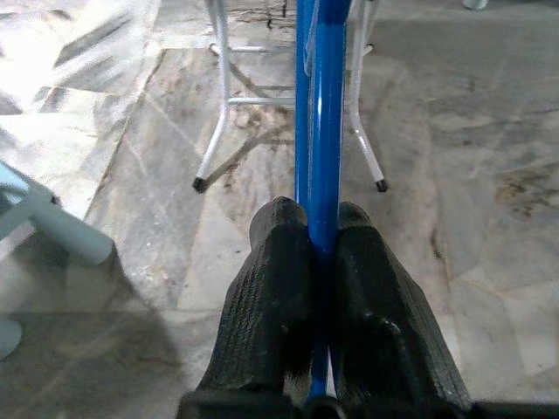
Input: Looking at this photo, what's the depth of point [88, 34]?
Output: 128.2 centimetres
Input: Hey, which is nearer the camera, point [39, 110] or point [21, 391]?
Output: Point [21, 391]
Input: What's the z-distance of point [517, 298] from the camera?
Output: 80.8 centimetres
Input: Depth estimate for point [438, 292], please.
Output: 81.3 centimetres
Input: What is the distance between the camera and point [258, 140]?
Output: 102.2 centimetres
Input: What's the straight distance from point [39, 110] over to point [258, 140]?
Output: 69.1 centimetres
Input: From the camera, how far is point [204, 175]?
Output: 93.5 centimetres
Input: Please compute the straight-line distance between point [21, 391] and point [88, 34].
Output: 114.3 centimetres
